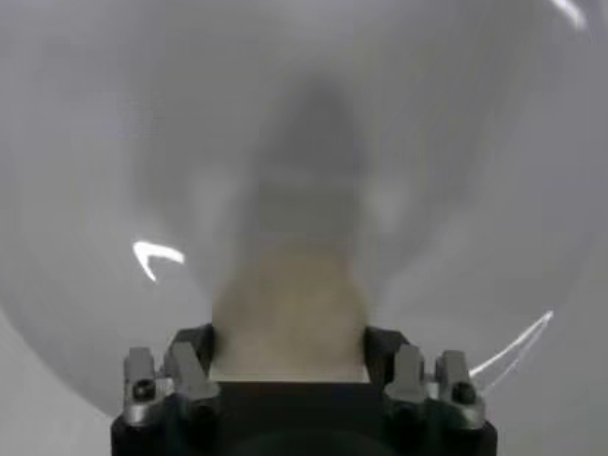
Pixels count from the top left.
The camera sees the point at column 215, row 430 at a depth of 14.1cm.
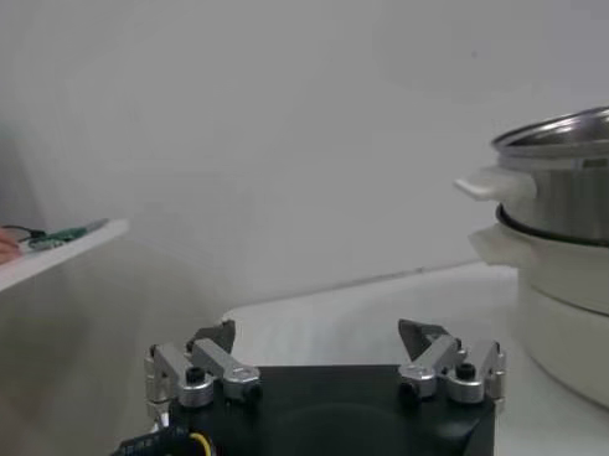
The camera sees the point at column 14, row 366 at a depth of 84.6cm.
